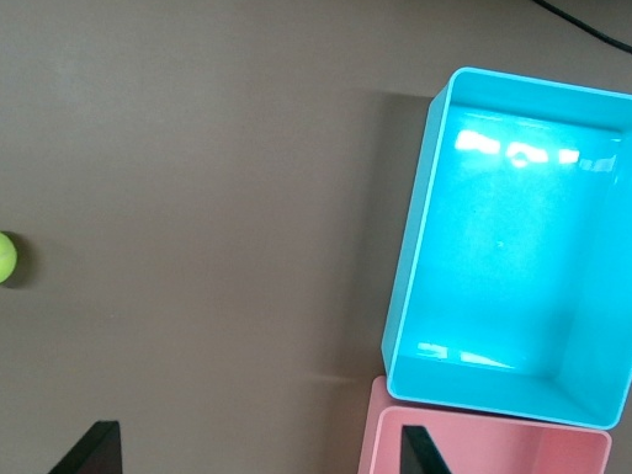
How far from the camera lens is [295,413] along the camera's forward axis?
58.0cm

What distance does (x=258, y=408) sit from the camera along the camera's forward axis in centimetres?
57.7

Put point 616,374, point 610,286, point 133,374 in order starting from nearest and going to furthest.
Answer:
point 616,374
point 610,286
point 133,374

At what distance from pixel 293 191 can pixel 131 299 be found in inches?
9.15

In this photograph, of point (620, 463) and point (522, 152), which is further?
point (620, 463)

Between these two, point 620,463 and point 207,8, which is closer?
point 207,8

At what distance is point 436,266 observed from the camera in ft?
1.864

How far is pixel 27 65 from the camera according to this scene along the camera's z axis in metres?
0.522

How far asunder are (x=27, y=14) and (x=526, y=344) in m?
0.687

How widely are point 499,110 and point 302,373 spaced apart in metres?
0.380

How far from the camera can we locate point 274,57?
1.742 feet

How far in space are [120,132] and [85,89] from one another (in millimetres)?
59

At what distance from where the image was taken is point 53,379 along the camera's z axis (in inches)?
22.22

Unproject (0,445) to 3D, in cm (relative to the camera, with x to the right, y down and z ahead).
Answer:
(-40.1, 26.5, 57.2)

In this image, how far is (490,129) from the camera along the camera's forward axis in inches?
21.73

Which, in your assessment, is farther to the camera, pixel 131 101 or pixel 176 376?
pixel 176 376

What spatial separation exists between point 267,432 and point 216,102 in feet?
1.314

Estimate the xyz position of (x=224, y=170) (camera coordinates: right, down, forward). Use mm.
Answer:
(-104, -75, 543)

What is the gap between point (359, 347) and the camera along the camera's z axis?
57.3cm

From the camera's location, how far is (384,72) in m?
0.537

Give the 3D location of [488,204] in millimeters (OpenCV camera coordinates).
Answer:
(199, -36, 562)

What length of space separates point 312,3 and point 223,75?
12.3cm

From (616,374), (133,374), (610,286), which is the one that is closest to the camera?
(616,374)
